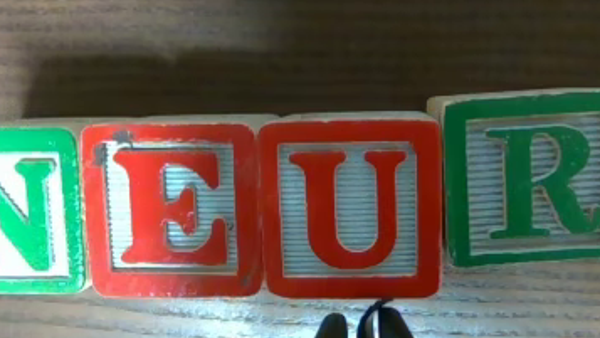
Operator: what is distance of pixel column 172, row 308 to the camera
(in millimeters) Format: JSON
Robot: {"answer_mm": 130}
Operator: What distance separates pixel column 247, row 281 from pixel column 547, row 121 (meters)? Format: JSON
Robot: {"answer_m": 0.056}
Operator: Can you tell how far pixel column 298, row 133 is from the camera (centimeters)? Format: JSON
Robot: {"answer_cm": 8.9}
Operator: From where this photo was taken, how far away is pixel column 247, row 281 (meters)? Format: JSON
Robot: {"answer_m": 0.094}
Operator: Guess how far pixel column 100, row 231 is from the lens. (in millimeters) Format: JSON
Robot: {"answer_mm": 96}
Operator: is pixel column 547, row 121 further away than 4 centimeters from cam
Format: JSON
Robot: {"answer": true}
